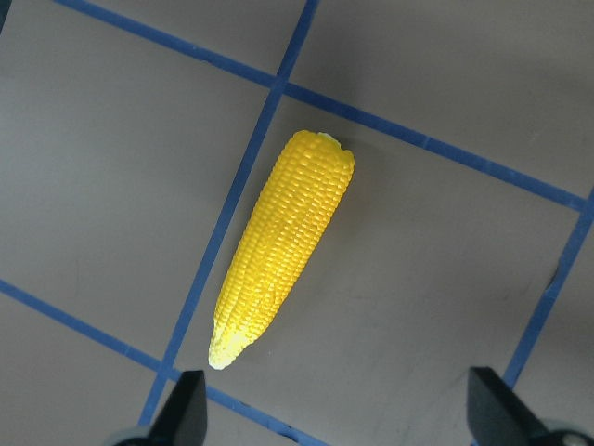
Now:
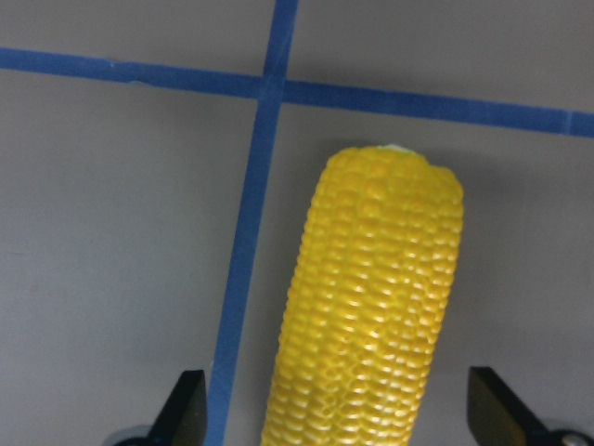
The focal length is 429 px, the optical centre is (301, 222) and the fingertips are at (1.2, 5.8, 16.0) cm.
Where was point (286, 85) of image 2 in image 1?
[287, 85]
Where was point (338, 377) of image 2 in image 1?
[272, 231]
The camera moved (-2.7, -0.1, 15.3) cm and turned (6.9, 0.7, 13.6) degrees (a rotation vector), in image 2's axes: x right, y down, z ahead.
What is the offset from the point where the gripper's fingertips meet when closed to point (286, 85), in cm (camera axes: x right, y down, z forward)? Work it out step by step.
In image 1: (287, 85)
Lens distortion: small
Without the rotation = (287, 85) rotated by (-6.9, -0.7, -13.6) degrees = (257, 147)
Disparity in y = 147 - 85 = 62 px
Pixels from centre = 147 - 222 = -75 px
Depth = (focal length × move down - pixels from centre × move ahead) / disparity = (429 × (-0.1) - (-75) × 15.3) / 62 = (-42.9 - (-1147.5)) / 62 = 1104.6 / 62 = 17.8 cm
Right of the camera = (x - centre x) × depth / focal length = (286 - 301) × 17.8 / 429 = -0.6 cm
Down from the camera = (y - centre y) × depth / focal length = (85 - 222) × 17.8 / 429 = -5.7 cm
Offset = (right, down, depth) - fingertips = (-0.6, -5.7, 17.8) - (1.2, 5.8, 16.0) = (-1.8, -11.5, 1.8) cm
If I closed now, would that point be between the fingertips? no
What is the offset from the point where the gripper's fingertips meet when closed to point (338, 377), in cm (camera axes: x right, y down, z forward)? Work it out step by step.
In image 1: (272, 231)
Lens distortion: small
Without the rotation = (272, 231) rotated by (-6.9, -0.7, -13.6) degrees = (276, 290)
Disparity in y = 290 - 377 = -87 px
Pixels from centre = 290 - 222 = 68 px
Depth = (focal length × move down - pixels from centre × move ahead) / disparity = (429 × (-0.1) - 68 × 15.3) / (-87) = (-42.9 - 1040.4) / (-87) = -1083.3 / (-87) = 12.5 cm
Right of the camera = (x - centre x) × depth / focal length = (338 - 301) × 12.5 / 429 = 1.1 cm
Down from the camera = (y - centre y) × depth / focal length = (377 - 222) × 12.5 / 429 = 4.5 cm
Offset = (right, down, depth) - fingertips = (1.1, 4.5, 12.5) - (1.2, 5.8, 16.0) = (-0.1, -1.3, -3.5) cm
If I closed now, would that point be between the fingertips? maybe
